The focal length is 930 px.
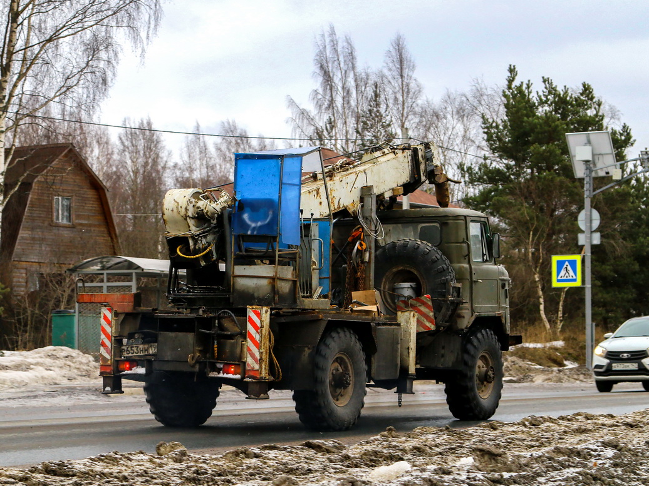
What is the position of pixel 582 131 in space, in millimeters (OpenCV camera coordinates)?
(11464, -4987, 41270)

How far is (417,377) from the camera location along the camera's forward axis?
12159 millimetres

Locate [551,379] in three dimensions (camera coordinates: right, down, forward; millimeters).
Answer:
(5717, 3438, 23375)

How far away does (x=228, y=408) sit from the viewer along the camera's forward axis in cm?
1402

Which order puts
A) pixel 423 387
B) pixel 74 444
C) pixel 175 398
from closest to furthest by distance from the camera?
pixel 74 444 < pixel 175 398 < pixel 423 387

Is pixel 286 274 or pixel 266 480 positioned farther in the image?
pixel 286 274

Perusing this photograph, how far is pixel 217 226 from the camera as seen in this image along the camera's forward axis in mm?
10328

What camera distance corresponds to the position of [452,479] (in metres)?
5.79

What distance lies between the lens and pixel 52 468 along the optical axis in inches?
226

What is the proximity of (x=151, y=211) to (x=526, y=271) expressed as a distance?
102 feet

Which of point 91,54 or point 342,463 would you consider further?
point 91,54

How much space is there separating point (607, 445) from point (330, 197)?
5.26 m

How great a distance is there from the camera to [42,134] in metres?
30.3

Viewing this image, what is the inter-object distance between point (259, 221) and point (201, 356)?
159 centimetres

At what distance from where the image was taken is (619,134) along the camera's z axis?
4285 cm

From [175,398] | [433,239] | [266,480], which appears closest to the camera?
[266,480]

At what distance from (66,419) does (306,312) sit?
11.8ft

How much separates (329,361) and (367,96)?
43.3 meters

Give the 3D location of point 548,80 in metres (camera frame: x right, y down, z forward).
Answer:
(10.23, -7.44, 42.40)

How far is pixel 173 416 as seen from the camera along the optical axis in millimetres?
10864

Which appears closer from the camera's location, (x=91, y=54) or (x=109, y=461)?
(x=109, y=461)

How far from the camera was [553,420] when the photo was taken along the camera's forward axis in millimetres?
9964

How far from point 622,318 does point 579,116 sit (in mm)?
9181
